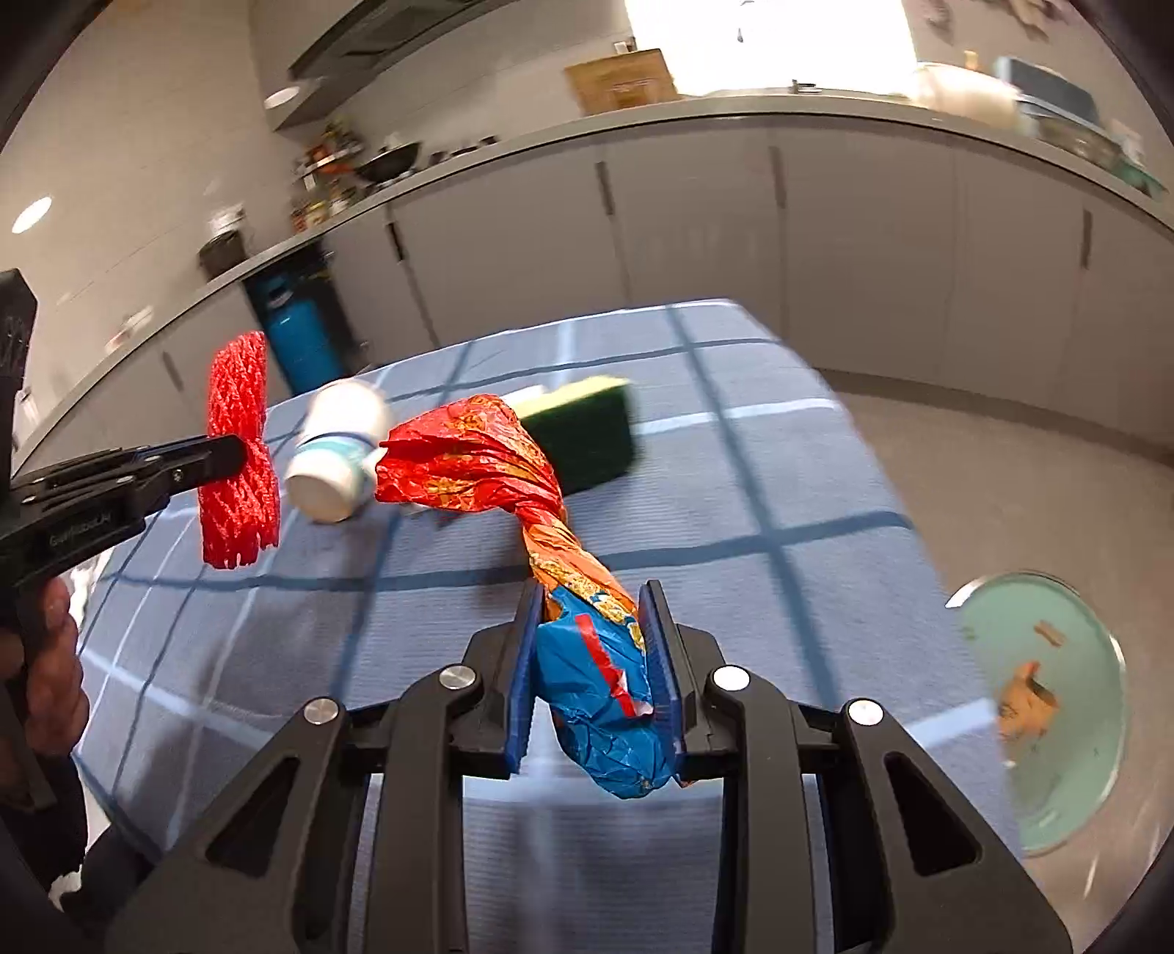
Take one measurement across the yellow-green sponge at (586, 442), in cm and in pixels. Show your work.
Real span: about 5.8 cm
Endpoints: (566, 384), (601, 484)
Apparent span = sqrt((601 - 566)^2 + (484 - 384)^2) = 106 px
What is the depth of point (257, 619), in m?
0.218
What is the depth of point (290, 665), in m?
0.189
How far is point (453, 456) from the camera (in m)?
0.150
